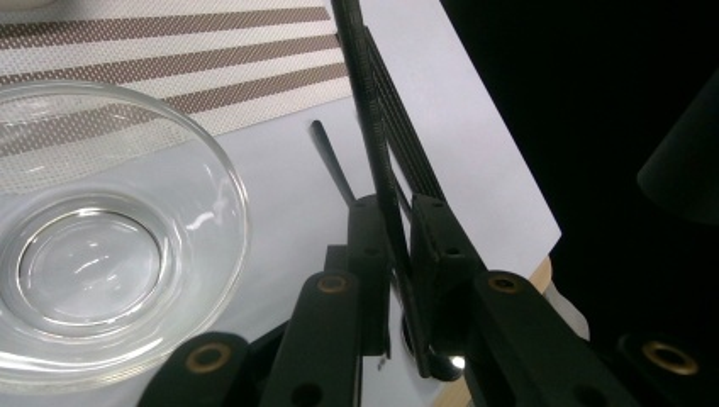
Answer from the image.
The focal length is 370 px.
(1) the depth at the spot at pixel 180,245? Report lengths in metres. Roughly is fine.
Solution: 0.17 m.
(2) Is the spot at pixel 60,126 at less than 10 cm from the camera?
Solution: No.
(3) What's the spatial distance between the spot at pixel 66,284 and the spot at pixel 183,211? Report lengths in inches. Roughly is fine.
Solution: 2 in.
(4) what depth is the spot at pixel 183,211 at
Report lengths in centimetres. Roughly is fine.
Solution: 18 cm.
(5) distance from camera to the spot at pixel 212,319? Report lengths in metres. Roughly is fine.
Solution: 0.17 m.
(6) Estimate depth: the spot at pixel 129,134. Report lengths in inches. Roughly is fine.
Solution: 7 in.
